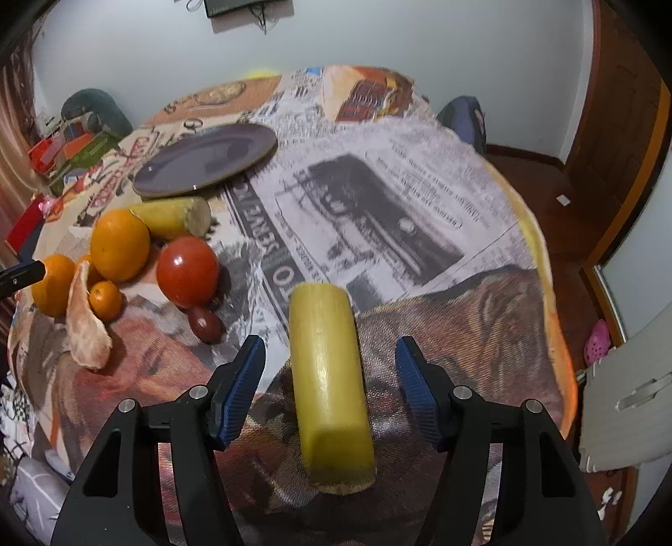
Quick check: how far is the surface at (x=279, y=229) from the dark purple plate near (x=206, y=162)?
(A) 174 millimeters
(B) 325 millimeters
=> A
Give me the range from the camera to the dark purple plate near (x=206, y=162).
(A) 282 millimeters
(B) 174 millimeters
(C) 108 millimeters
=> A
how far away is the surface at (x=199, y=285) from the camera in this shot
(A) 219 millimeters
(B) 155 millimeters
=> B
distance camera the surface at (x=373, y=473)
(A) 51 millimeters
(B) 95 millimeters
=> B
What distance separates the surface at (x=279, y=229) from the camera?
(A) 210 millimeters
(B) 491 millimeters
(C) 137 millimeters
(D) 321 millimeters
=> A
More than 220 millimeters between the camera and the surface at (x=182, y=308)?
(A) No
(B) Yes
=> A
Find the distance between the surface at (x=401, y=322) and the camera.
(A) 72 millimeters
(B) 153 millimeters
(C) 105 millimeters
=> B
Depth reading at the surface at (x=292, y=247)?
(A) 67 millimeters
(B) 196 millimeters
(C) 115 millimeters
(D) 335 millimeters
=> B
